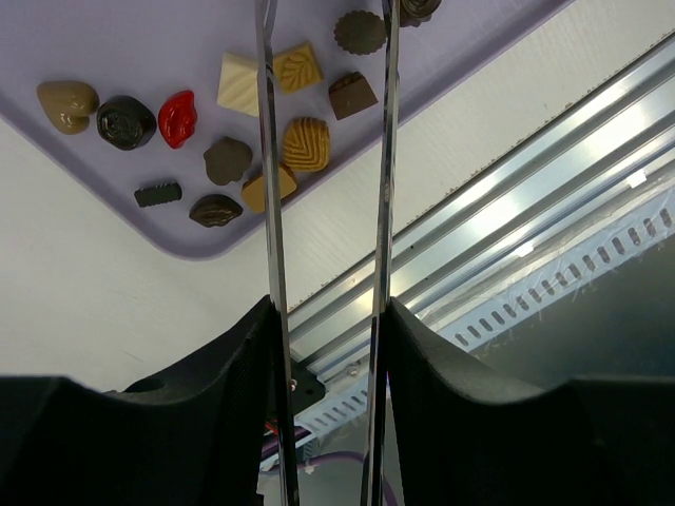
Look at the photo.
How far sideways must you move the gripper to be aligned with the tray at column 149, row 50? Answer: left 9.4 centimeters
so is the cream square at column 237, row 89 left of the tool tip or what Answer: yes
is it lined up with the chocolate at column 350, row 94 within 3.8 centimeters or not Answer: yes
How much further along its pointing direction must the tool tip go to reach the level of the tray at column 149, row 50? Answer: 13.7 centimeters
